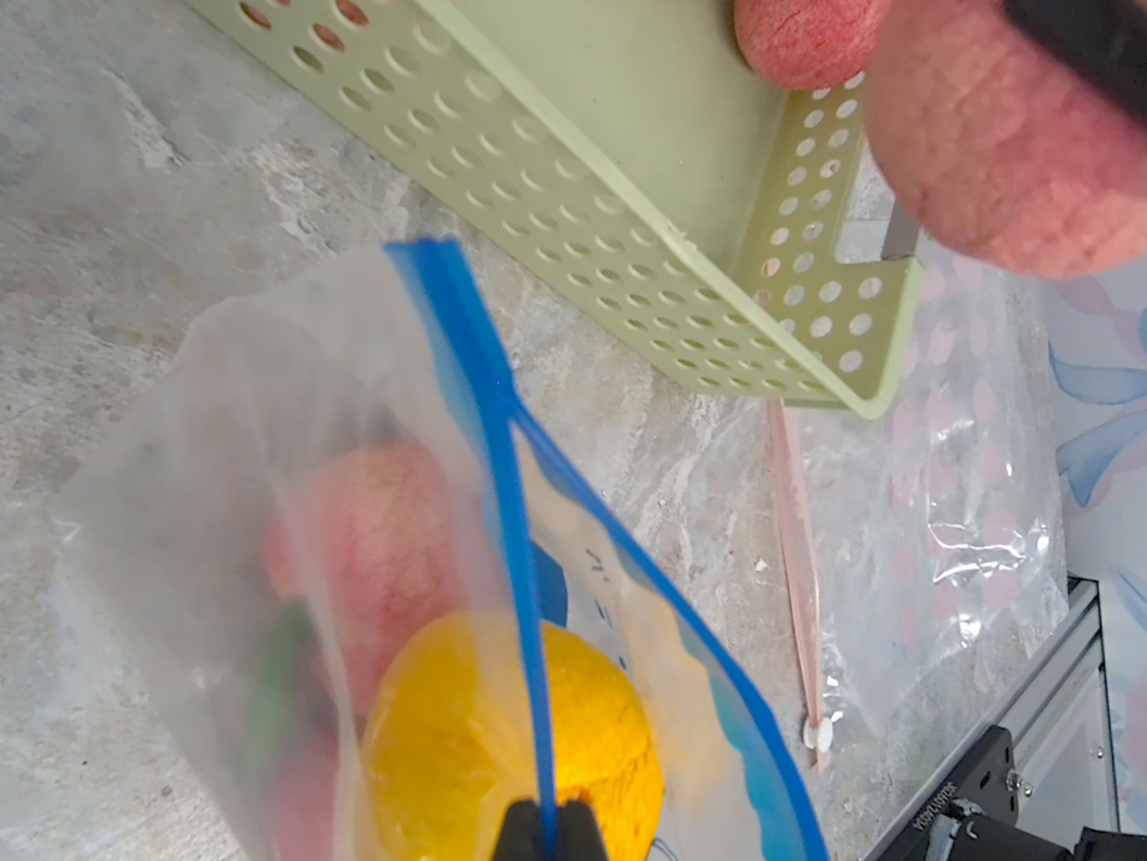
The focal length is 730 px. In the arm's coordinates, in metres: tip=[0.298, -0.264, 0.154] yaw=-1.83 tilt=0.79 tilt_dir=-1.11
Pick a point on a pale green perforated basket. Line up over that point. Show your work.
Pale green perforated basket: pixel (540, 124)
Where the gripper would land: (256, 617)
Error right in the picture ≈ 0.043 m
Error up in the picture ≈ 0.116 m
Picture right, in the arm's axes = (cos(yaw), sin(yaw)) = (cos(-1.83), sin(-1.83)) = (-0.256, -0.967)
Picture up, in the arm's axes = (-sin(yaw), cos(yaw)) = (0.967, -0.256)
Move = error right × picture right + error up × picture up = 0.043 × (-0.256, -0.967) + 0.116 × (0.967, -0.256) = (0.101, -0.071) m
New position = tip + move = (0.298, -0.264) + (0.101, -0.071) = (0.399, -0.335) m
Distance to move = √(0.101² + (-0.071)²) = 0.123 m
Already lined up (within 0.02 m)? 0.123 ≥ 0.02, so no
